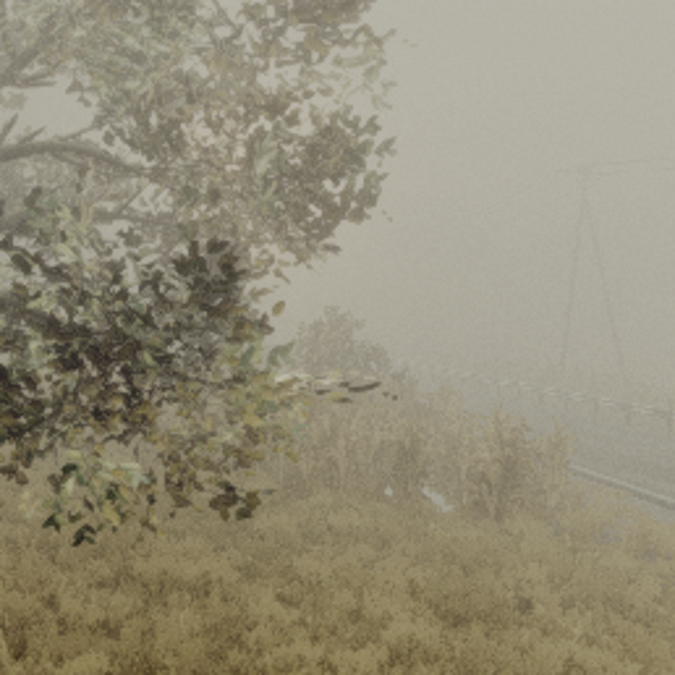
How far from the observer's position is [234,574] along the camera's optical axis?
9.35 m

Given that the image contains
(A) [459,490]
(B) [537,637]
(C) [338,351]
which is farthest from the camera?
(C) [338,351]

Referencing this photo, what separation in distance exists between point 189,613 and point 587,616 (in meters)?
4.45

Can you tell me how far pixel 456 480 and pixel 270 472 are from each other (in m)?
3.52

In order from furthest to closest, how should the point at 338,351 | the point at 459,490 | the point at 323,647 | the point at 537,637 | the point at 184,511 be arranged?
the point at 338,351
the point at 459,490
the point at 184,511
the point at 537,637
the point at 323,647

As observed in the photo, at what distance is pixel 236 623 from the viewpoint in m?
8.76

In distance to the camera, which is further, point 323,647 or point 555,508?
point 555,508

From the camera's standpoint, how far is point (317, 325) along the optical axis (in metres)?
25.9

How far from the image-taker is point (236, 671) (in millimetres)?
7682

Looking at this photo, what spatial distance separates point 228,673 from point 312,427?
8.12 metres

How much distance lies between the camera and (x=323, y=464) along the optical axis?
1518 cm

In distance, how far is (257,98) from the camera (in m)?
9.05

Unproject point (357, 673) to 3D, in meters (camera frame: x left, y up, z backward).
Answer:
(-0.12, -2.91, -7.24)

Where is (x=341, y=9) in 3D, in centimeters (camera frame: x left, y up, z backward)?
(4, 297, -793)

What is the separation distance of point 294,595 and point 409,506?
4867mm

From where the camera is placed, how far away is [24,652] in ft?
23.2

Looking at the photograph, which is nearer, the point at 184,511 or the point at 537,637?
the point at 537,637

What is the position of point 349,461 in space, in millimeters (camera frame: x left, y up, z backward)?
(-91, -2280, -15257)

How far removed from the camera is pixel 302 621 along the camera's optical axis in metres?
9.30

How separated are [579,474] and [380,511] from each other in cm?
874

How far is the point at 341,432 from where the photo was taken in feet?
51.0

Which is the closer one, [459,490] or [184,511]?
[184,511]
